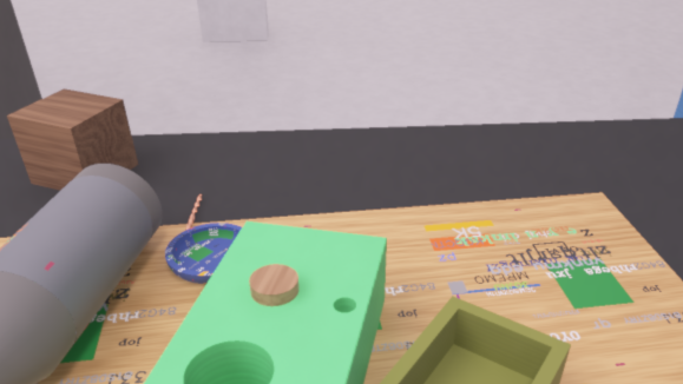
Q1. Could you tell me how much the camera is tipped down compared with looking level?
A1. approx. 31°

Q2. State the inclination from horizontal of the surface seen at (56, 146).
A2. approx. 90°

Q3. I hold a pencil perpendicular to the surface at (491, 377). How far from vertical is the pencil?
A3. approx. 0°

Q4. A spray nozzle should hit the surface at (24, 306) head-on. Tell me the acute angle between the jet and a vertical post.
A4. approx. 41°

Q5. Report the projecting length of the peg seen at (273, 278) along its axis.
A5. approx. 0.7 cm

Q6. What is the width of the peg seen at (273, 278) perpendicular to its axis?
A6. approx. 2.3 cm

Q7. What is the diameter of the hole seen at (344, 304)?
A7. approx. 1.1 cm

